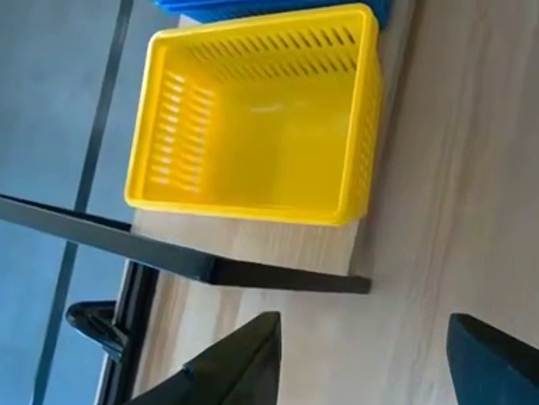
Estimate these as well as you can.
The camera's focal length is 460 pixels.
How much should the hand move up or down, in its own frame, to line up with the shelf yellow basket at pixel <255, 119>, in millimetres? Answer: Up by 36 millimetres.
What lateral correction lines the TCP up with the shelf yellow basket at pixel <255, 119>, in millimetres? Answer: Left by 69 millimetres.
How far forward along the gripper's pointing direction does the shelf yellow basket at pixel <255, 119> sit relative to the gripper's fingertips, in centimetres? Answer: About 25.7 centimetres.
